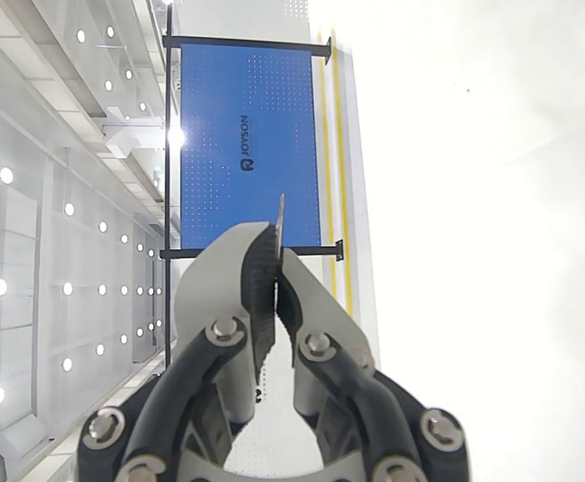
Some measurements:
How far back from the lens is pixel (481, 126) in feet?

Looks like 0.9 ft.

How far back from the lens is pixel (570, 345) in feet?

Looks like 0.6 ft.

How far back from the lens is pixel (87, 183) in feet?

Looks like 19.1 ft.

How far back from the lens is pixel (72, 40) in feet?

Looks like 16.8 ft.

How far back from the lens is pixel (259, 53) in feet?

Looks like 7.8 ft.

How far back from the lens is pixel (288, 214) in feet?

Looks like 7.5 ft.

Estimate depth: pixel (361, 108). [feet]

About 1.6 ft.

